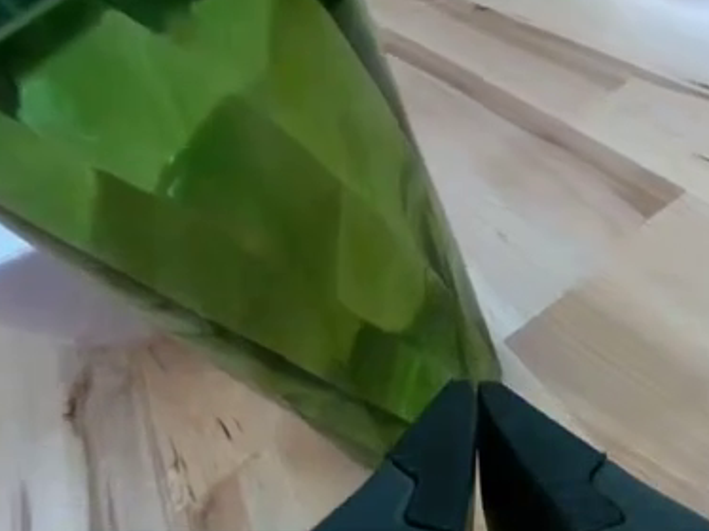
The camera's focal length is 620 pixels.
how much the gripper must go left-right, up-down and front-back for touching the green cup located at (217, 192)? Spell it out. left four centimetres; up four centimetres; forward one centimetre
